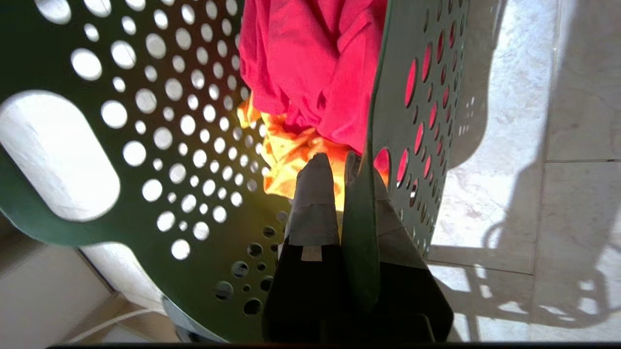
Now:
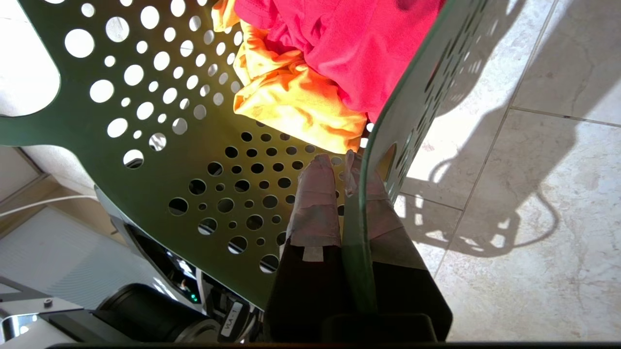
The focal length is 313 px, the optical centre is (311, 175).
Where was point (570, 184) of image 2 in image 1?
out of view
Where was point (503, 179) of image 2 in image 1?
[566, 234]
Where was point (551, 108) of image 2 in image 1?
[589, 155]
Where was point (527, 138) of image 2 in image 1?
[576, 188]
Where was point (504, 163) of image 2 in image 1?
[561, 217]
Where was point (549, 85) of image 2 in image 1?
[578, 134]
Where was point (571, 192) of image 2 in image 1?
out of view
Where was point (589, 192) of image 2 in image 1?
out of view
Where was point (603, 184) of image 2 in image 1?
out of view
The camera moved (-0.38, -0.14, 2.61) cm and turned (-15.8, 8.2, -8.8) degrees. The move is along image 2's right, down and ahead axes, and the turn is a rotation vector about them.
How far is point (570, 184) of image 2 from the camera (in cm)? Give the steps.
Same point in image 1: out of view, so can't triangulate
Depth by eye ≈ 42.7 cm
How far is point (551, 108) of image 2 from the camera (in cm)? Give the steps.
Same point in image 1: (589, 155)
Lens distortion: small
Corrected for the turn = (589, 155) rotated by (15.8, -8.2, 8.8) degrees = (532, 110)
Shift in x = 532 - 551 = -19 px
Pixels from centre = 532 - 311 = 221 px
Depth = (focal length · move right - pixels from centre · move ahead) / shift = (313 · (-0.38) - 221 · 2.61) / (-19) = (-118.94 - 576.81) / (-19) = -695.75 / (-19) = 36.6 cm
